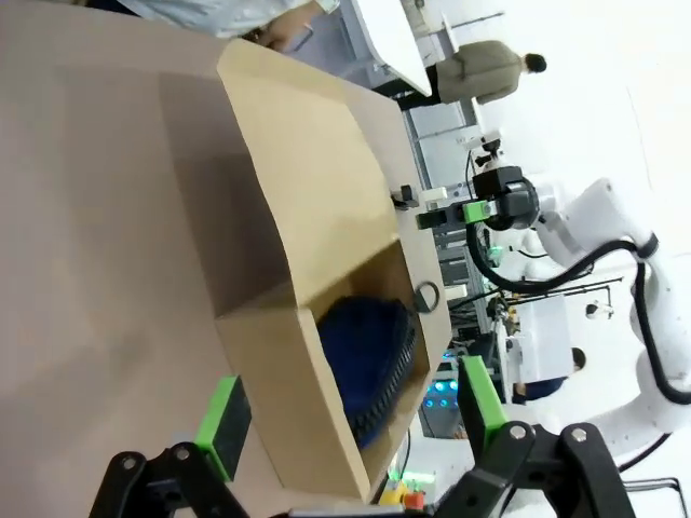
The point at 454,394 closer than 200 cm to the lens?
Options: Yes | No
No
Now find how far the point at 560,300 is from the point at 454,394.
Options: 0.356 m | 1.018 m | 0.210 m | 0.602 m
1.018 m
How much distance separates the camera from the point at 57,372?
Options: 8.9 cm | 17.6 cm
17.6 cm
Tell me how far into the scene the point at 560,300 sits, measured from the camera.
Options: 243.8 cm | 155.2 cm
243.8 cm
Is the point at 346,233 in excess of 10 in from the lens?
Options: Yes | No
Yes
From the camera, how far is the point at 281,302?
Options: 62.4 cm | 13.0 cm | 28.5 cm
28.5 cm
